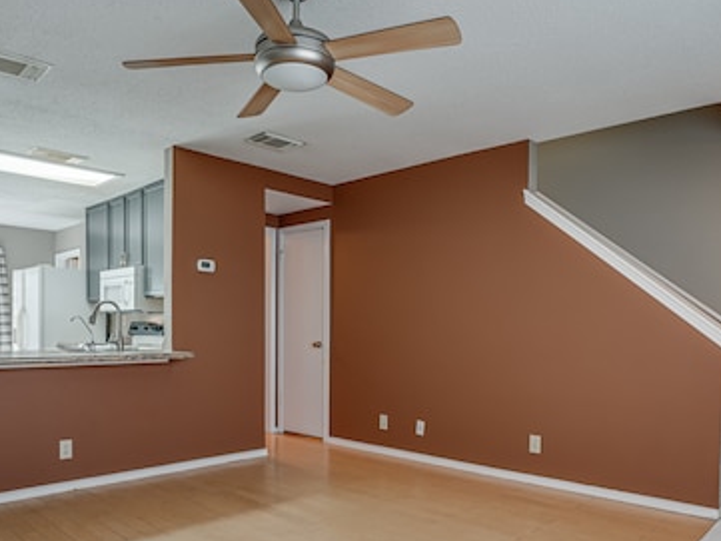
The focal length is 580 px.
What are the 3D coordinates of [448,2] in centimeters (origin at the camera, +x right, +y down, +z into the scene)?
(36, -109, 253)

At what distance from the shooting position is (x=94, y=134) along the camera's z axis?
4095 mm

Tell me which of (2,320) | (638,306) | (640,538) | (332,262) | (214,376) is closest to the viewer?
(640,538)

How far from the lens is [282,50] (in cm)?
222

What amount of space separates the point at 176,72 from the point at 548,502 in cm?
338

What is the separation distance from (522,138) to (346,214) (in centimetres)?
182

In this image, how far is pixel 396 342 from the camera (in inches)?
200

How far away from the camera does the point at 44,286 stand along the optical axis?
6.32 m

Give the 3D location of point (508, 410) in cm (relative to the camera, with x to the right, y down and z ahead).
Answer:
(110, 105, 433)

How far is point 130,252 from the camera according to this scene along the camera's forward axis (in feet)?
18.3

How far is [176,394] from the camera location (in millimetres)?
4287

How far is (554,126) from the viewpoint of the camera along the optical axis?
160 inches

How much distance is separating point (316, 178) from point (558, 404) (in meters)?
2.85

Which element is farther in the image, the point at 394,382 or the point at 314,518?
the point at 394,382

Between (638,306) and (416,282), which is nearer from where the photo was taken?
(638,306)

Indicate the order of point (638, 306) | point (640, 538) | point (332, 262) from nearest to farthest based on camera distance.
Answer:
point (640, 538), point (638, 306), point (332, 262)

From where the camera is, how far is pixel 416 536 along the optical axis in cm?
303

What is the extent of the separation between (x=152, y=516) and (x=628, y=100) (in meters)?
3.71

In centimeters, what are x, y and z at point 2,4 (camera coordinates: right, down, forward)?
(-150, -110, 248)

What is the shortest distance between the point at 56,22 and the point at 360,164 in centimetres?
271

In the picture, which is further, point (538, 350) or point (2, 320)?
point (2, 320)

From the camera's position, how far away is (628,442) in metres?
3.77

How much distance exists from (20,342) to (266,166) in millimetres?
4407
